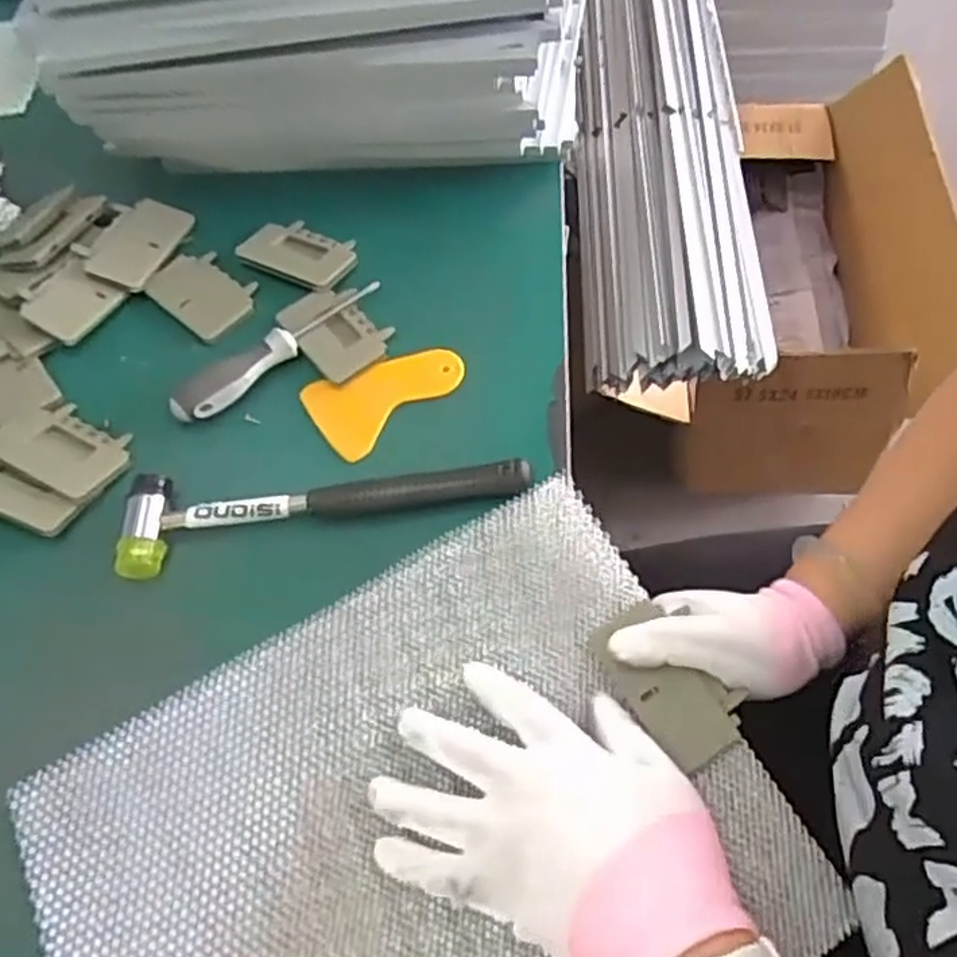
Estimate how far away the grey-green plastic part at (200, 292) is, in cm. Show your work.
Edges: (167, 263), (240, 321)
True size ~ 6.9 cm
Size in the image = sqrt((240 - 167)**2 + (321 - 263)**2) = 93 px
Focal length ~ 810 px
Distance from the camera = focal length * true size / size in the image = 810 * 6.9 / 93 = 60.1 cm
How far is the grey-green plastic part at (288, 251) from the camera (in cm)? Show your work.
Edges: (250, 235), (349, 272)
True size ~ 8.1 cm
Size in the image = sqrt((349 - 250)**2 + (272 - 235)**2) = 106 px
Distance from the camera = focal length * true size / size in the image = 810 * 8.1 / 106 = 61.9 cm
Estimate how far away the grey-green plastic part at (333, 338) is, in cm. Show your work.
Edges: (304, 296), (368, 368)
True size ~ 6.8 cm
Size in the image = sqrt((368 - 304)**2 + (368 - 296)**2) = 96 px
Distance from the camera = focal length * true size / size in the image = 810 * 6.8 / 96 = 57.4 cm
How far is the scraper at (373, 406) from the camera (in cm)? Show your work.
Edges: (329, 446), (455, 352)
True size ~ 10.7 cm
Size in the image = sqrt((455 - 329)**2 + (446 - 352)**2) = 157 px
Distance from the camera = focal length * true size / size in the image = 810 * 10.7 / 157 = 55.2 cm
